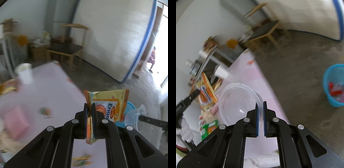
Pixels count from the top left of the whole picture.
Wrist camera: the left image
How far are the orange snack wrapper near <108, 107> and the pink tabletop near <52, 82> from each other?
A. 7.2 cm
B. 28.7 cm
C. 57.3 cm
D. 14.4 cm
B
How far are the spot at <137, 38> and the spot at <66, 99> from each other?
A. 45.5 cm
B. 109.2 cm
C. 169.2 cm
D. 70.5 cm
B
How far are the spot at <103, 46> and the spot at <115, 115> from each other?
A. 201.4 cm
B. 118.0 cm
B
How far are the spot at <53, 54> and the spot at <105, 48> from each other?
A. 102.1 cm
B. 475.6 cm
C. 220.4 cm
A
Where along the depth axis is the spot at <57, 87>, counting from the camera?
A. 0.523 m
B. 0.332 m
B
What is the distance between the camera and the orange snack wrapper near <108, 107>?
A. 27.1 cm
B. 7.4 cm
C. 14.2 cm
C
